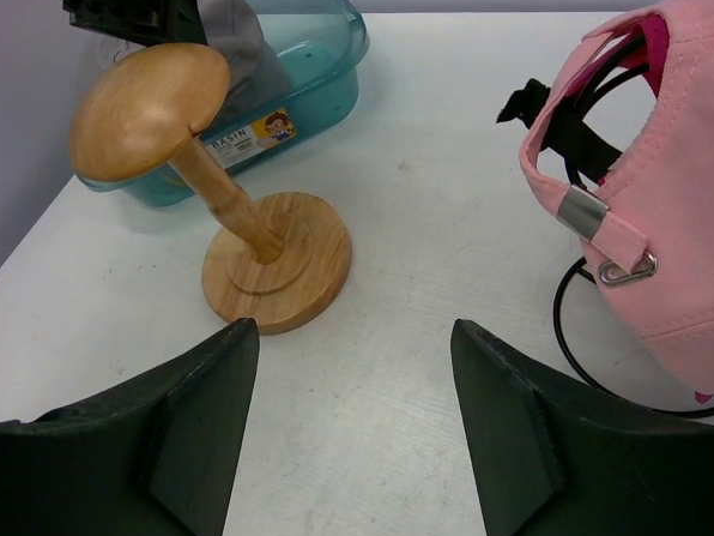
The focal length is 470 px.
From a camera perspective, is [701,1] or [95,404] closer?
[95,404]

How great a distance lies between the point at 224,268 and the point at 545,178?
33.8cm

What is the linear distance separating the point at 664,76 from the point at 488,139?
1.042 feet

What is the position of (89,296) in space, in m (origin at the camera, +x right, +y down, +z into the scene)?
(-0.309, 0.033, 0.539)

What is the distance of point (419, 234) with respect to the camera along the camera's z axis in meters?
0.45

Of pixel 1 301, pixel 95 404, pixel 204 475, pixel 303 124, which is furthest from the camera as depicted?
pixel 1 301

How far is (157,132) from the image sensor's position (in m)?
0.28

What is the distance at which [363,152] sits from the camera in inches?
20.71

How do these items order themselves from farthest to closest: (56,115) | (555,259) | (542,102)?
(56,115) > (555,259) > (542,102)

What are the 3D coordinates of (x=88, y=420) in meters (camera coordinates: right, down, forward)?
(-0.039, 0.022, 0.069)

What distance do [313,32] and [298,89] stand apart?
0.686 ft

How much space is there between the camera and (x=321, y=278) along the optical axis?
0.43m

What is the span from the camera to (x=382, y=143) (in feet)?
1.72

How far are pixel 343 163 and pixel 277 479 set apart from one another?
32.6cm

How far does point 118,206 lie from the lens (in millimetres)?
607

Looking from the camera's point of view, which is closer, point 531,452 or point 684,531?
point 684,531

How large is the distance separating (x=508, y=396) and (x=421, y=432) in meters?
0.29

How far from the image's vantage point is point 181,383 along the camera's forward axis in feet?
0.29

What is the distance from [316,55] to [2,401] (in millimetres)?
559

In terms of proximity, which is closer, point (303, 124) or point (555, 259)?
point (555, 259)

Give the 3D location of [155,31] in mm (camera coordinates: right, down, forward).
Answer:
(-146, -171, 335)

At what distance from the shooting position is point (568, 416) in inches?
2.77

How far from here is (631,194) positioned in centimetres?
18.5
